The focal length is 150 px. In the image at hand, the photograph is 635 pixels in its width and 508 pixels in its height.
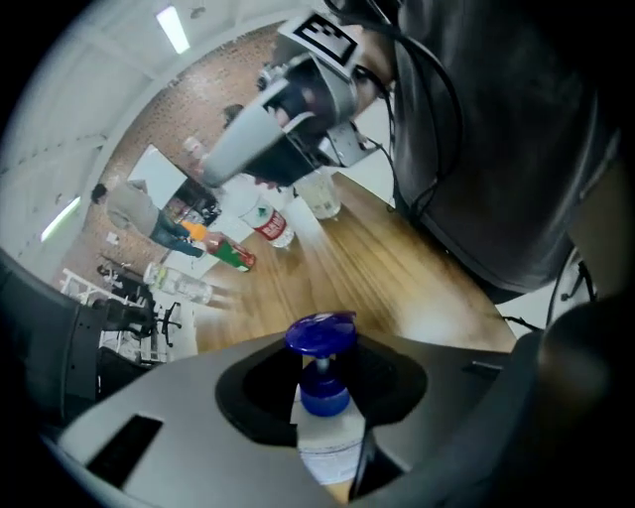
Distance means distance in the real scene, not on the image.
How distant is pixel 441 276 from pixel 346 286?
0.535 feet

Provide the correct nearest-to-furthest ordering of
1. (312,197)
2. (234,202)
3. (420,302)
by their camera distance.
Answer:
1. (420,302)
2. (234,202)
3. (312,197)

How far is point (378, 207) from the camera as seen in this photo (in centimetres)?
31.2

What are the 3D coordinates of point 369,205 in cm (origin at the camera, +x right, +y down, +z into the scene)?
(11.8, -10.4, 32.5)

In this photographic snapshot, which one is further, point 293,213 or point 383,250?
point 293,213

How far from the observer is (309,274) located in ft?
1.005

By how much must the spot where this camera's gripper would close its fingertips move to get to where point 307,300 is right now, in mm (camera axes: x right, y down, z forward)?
(-29, 41, 171)

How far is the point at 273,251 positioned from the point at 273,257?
1.8 cm

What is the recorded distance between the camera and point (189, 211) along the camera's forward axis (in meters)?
2.892

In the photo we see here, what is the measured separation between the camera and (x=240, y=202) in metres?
0.264

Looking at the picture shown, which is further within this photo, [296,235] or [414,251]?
[296,235]

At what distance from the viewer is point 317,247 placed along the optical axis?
1.080 feet

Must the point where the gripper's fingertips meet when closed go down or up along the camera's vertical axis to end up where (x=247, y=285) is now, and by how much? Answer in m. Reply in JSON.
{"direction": "down", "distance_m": 0.035}

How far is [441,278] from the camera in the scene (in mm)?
203

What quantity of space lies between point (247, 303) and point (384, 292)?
308 mm

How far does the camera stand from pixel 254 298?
337 mm

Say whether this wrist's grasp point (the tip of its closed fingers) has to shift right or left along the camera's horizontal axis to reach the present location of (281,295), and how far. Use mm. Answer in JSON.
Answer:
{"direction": "left", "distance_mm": 87}

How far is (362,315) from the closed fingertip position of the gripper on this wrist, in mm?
147

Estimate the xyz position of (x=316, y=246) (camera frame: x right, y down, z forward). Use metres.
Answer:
(-0.004, -0.011, 0.332)

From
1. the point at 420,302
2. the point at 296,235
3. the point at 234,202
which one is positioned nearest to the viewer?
the point at 420,302

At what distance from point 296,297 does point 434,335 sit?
0.251 metres

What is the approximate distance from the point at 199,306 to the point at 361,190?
0.618 meters

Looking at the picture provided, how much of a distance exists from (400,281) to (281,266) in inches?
9.96

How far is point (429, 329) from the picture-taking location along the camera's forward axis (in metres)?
0.180

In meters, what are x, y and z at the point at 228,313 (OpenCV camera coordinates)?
(-0.237, 0.165, 0.349)

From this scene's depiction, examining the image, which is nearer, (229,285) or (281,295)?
(281,295)

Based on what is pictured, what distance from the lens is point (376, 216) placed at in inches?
11.97
